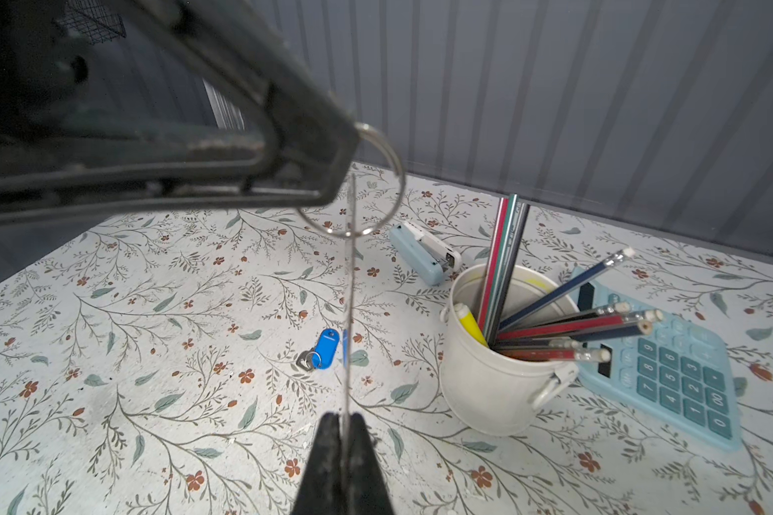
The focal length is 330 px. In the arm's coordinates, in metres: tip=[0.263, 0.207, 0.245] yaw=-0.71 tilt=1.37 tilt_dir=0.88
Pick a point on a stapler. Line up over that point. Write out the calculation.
Stapler: pixel (422, 249)
Going straight down, the gripper lands at: (340, 431)
Offset right in the image ≈ 0.091 m
Offset up in the image ≈ 0.298 m
Image right, in the arm's axes = (cos(yaw), sin(yaw)) = (cos(-0.71), sin(-0.71)) = (0.758, -0.652)
Image up, in the arm's axes = (-sin(yaw), cos(yaw)) = (0.652, 0.758)
Move = offset right × image right + offset up × image up = 0.091 × (0.758, -0.652) + 0.298 × (0.652, 0.758) = (0.263, 0.167) m
New position = tip + move = (0.263, 0.207) + (0.263, 0.167) = (0.526, 0.374) m
Length of the move = √(0.263² + 0.167²) = 0.312 m
Lined up before moving (within 0.02 m)? 0.312 ≥ 0.02, so no
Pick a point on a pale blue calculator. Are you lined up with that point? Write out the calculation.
Pale blue calculator: pixel (667, 373)
Going straight down, the gripper lands at: (340, 431)
Offset right in the image ≈ 0.282 m
Offset up in the image ≈ 0.124 m
Image right, in the arm's axes = (cos(yaw), sin(yaw)) = (cos(-0.71), sin(-0.71)) = (0.758, -0.652)
Image up, in the arm's axes = (-sin(yaw), cos(yaw)) = (0.652, 0.758)
Move = offset right × image right + offset up × image up = 0.282 × (0.758, -0.652) + 0.124 × (0.652, 0.758) = (0.295, -0.090) m
New position = tip + move = (0.263, 0.207) + (0.295, -0.090) = (0.558, 0.117) m
Length of the move = √(0.295² + (-0.090)²) = 0.308 m
Lined up (within 0.02 m)? 0.308 ≥ 0.02, so no
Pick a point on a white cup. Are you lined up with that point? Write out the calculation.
White cup: pixel (498, 389)
Going straight down, the gripper lands at: (340, 431)
Offset right in the image ≈ 0.108 m
Offset up in the image ≈ 0.092 m
Image right, in the arm's axes = (cos(yaw), sin(yaw)) = (cos(-0.71), sin(-0.71)) = (0.758, -0.652)
Image up, in the arm's axes = (-sin(yaw), cos(yaw)) = (0.652, 0.758)
Move = offset right × image right + offset up × image up = 0.108 × (0.758, -0.652) + 0.092 × (0.652, 0.758) = (0.142, -0.001) m
New position = tip + move = (0.263, 0.207) + (0.142, -0.001) = (0.405, 0.206) m
Length of the move = √(0.142² + (-0.001)²) = 0.142 m
Lined up (within 0.02 m)? 0.142 ≥ 0.02, so no
